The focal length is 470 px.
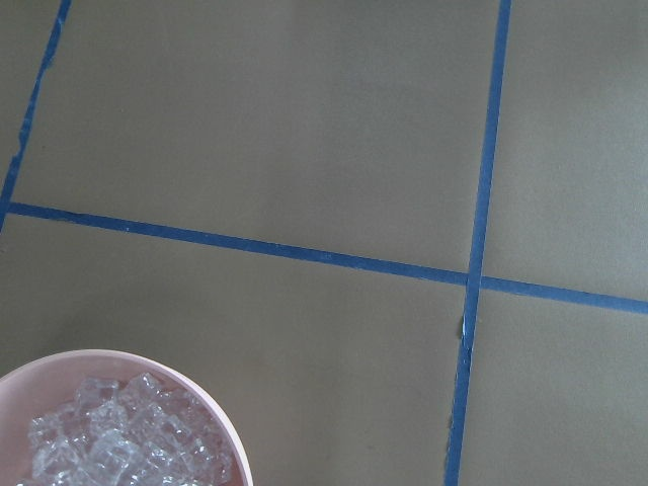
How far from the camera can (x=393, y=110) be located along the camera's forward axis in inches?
16.08

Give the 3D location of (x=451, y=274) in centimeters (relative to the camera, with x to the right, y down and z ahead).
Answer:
(10.2, 2.7, 38.0)

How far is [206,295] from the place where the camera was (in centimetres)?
38.4

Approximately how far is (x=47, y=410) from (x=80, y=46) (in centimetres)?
31.8

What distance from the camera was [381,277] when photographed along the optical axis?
0.382m

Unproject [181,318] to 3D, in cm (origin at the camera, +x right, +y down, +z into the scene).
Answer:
(-11.7, 6.3, 38.1)

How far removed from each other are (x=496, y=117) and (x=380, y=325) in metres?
0.205

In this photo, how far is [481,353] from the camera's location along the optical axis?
1.208 ft

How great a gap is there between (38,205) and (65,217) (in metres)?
0.027

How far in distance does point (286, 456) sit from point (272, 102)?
0.293 meters

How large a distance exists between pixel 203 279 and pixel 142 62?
0.687 feet

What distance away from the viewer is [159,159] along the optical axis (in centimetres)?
40.7

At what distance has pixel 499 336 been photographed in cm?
37.0

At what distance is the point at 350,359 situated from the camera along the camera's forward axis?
0.371m

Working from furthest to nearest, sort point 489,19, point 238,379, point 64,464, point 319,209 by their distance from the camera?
point 489,19 → point 319,209 → point 238,379 → point 64,464

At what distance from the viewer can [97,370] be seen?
0.320 m

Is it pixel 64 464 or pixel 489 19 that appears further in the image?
pixel 489 19

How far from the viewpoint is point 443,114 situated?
1.332 feet

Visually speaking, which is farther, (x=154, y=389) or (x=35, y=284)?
(x=35, y=284)

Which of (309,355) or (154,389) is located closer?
(154,389)

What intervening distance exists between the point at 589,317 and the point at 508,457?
4.97 inches

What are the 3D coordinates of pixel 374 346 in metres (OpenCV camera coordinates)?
(0.039, 0.084, 0.372)

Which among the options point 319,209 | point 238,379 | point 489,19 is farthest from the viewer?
point 489,19
